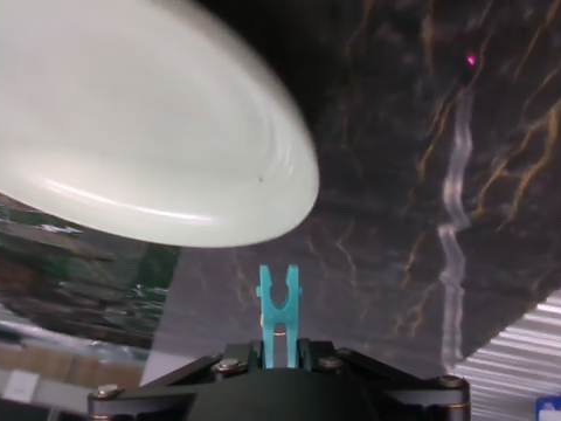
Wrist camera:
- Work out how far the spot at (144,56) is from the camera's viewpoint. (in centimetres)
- About 21.2 cm.
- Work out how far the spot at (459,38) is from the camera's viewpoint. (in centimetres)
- About 17.7 cm.
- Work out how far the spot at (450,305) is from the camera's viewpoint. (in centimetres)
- About 41.2 cm.
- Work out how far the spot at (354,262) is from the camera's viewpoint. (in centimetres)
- About 37.2 cm.
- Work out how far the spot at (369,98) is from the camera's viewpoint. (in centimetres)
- About 21.4 cm.
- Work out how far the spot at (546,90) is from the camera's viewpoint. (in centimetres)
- About 19.1 cm.
